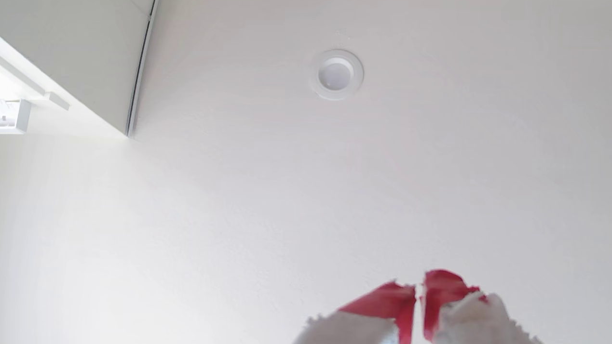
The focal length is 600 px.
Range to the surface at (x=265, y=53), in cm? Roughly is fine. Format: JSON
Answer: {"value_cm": 87}
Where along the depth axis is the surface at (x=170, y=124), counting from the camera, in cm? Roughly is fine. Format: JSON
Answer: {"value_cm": 87}
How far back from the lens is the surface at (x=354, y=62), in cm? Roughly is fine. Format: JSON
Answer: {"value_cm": 86}
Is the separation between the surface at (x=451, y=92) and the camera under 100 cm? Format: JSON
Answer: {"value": true}
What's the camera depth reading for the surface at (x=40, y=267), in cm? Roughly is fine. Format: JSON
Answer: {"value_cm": 85}
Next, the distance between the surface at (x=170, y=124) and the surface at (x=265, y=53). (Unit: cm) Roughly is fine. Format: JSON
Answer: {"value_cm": 18}
